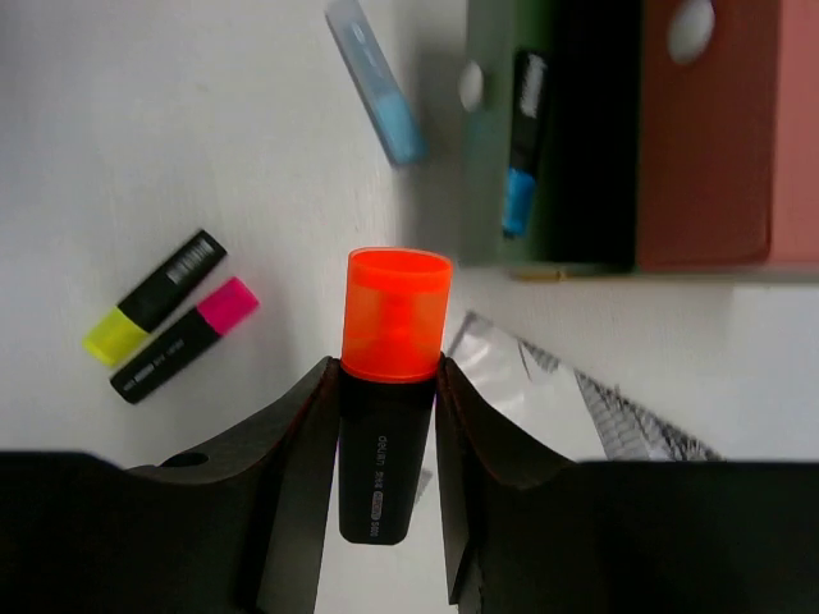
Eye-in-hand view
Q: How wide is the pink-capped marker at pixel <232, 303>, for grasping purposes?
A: Edge to edge, the pink-capped marker at pixel <232, 303> spans 2.6 cm.
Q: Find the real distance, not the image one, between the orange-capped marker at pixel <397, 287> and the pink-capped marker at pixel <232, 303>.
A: The direct distance between the orange-capped marker at pixel <397, 287> and the pink-capped marker at pixel <232, 303> works out to 23.4 cm.
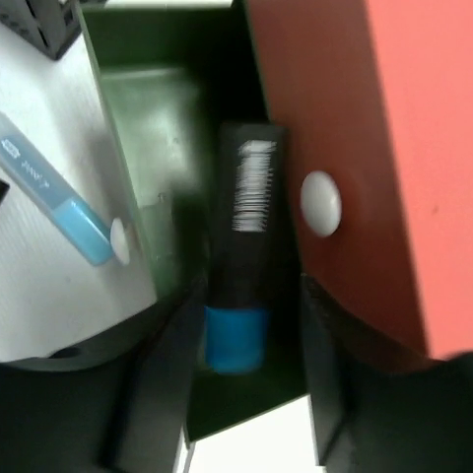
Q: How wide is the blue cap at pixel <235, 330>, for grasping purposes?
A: Edge to edge, the blue cap at pixel <235, 330> spans 2.3 cm.
